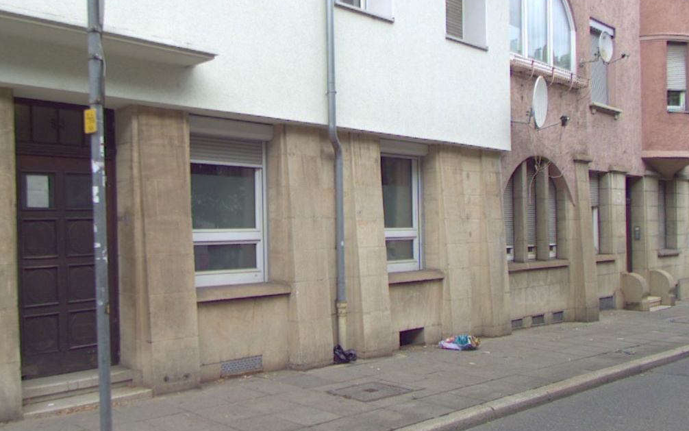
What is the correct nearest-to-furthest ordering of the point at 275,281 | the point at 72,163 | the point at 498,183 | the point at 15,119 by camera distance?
the point at 15,119 → the point at 72,163 → the point at 275,281 → the point at 498,183

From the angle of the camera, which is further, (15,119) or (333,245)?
(333,245)

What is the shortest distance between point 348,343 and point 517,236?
5179 millimetres

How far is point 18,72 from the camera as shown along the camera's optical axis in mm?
5571

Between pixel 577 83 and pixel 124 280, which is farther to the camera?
pixel 577 83

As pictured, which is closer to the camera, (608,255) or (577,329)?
(577,329)

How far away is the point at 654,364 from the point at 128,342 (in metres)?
6.86

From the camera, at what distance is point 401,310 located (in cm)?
980

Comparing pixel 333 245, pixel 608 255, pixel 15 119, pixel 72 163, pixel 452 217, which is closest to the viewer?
pixel 15 119

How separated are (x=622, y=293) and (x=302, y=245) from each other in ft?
36.7

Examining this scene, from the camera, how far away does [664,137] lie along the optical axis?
60.6 ft

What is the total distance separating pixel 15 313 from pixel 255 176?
11.5 feet

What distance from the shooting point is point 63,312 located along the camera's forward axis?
637 centimetres

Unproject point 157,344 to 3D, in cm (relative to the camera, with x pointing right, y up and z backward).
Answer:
(-186, -123, -654)

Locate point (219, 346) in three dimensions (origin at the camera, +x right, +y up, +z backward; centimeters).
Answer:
(-138, -138, -734)

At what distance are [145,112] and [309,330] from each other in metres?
3.17

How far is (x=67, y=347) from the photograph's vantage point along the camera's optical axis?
636 cm

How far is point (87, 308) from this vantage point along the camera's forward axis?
655cm

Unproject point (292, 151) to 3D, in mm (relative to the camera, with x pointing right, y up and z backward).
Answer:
(-647, 734, -8227)

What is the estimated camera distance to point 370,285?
29.8ft

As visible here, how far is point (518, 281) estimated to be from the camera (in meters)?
12.4

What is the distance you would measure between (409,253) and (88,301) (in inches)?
221

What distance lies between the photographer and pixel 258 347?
775 centimetres
